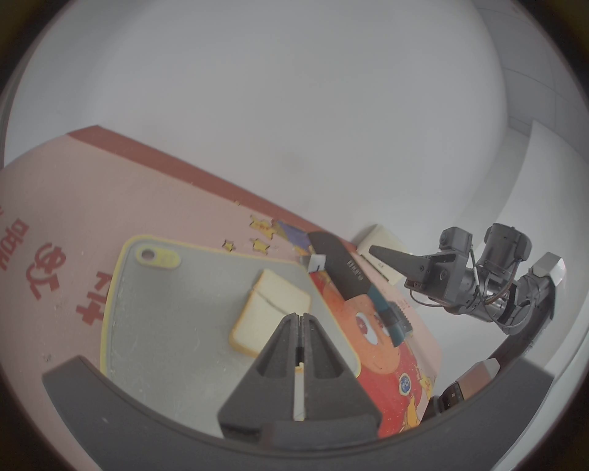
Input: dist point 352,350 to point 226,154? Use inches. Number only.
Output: 18.6
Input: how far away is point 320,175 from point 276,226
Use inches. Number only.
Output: 8.7
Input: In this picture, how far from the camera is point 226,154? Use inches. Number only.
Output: 13.9
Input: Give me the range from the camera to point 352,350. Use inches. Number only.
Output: 7.5
